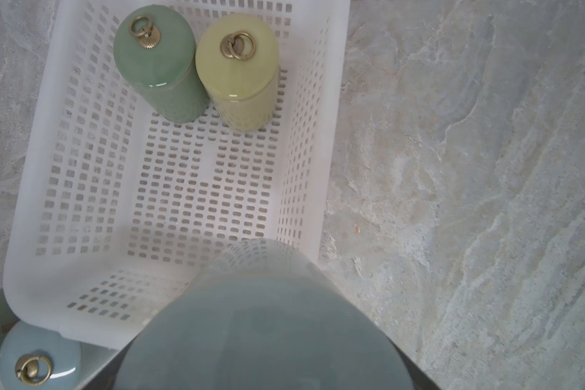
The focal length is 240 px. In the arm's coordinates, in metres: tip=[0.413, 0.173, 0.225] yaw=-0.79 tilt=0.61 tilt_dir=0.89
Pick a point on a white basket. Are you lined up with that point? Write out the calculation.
White basket: pixel (142, 191)
Where the gripper would land if lowered straight down: (272, 267)
Error right in the picture ≈ -0.175 m
Error up in the picture ≈ 0.092 m
Picture right, in the arm's axes = (cos(yaw), sin(yaw)) = (cos(-0.79), sin(-0.79)) = (0.704, -0.710)
Picture up, in the arm's axes = (-sin(yaw), cos(yaw)) = (0.710, 0.704)
Move = error right × picture right + error up × picture up = -0.175 × (0.704, -0.710) + 0.092 × (0.710, 0.704) = (-0.058, 0.189) m
Target = tip + move = (0.413, 0.173) + (-0.058, 0.189) = (0.355, 0.362) m
Length of the move = √((-0.058)² + 0.189²) = 0.198 m
Lined up (within 0.02 m)? 0.198 ≥ 0.02, so no
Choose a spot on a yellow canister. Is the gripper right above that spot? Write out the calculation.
Yellow canister: pixel (237, 52)
Where the gripper would land if lowered straight down: (272, 267)
Error right in the picture ≈ -0.030 m
Error up in the picture ≈ 0.190 m
Picture right, in the arm's axes = (cos(yaw), sin(yaw)) = (cos(-0.79), sin(-0.79)) = (0.704, -0.710)
Picture up, in the arm's axes = (-sin(yaw), cos(yaw)) = (0.710, 0.704)
Move = error right × picture right + error up × picture up = -0.030 × (0.704, -0.710) + 0.190 × (0.710, 0.704) = (0.114, 0.155) m
Target = tip + move = (0.413, 0.173) + (0.114, 0.155) = (0.527, 0.328) m
Length of the move = √(0.114² + 0.155²) = 0.192 m
Lined up (within 0.02 m)? 0.192 ≥ 0.02, so no
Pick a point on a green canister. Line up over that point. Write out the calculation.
Green canister: pixel (153, 48)
Where the gripper would land if lowered straight down: (272, 267)
Error right in the picture ≈ -0.110 m
Error up in the picture ≈ 0.200 m
Picture right, in the arm's axes = (cos(yaw), sin(yaw)) = (cos(-0.79), sin(-0.79)) = (0.704, -0.710)
Picture up, in the arm's axes = (-sin(yaw), cos(yaw)) = (0.710, 0.704)
Move = error right × picture right + error up × picture up = -0.110 × (0.704, -0.710) + 0.200 × (0.710, 0.704) = (0.065, 0.219) m
Target = tip + move = (0.413, 0.173) + (0.065, 0.219) = (0.478, 0.392) m
Length of the move = √(0.065² + 0.219²) = 0.228 m
Lined up before the move (within 0.02 m)? 0.228 ≥ 0.02, so no
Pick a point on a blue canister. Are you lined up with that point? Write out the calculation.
Blue canister: pixel (39, 359)
Where the gripper would land if lowered straight down: (272, 267)
Error right in the picture ≈ -0.206 m
Error up in the picture ≈ -0.066 m
Picture right, in the arm's axes = (cos(yaw), sin(yaw)) = (cos(-0.79), sin(-0.79)) = (0.704, -0.710)
Picture up, in the arm's axes = (-sin(yaw), cos(yaw)) = (0.710, 0.704)
Move = error right × picture right + error up × picture up = -0.206 × (0.704, -0.710) + (-0.066) × (0.710, 0.704) = (-0.192, 0.100) m
Target = tip + move = (0.413, 0.173) + (-0.192, 0.100) = (0.221, 0.273) m
Length of the move = √((-0.192)² + 0.100²) = 0.216 m
Lined up (within 0.02 m)? 0.216 ≥ 0.02, so no
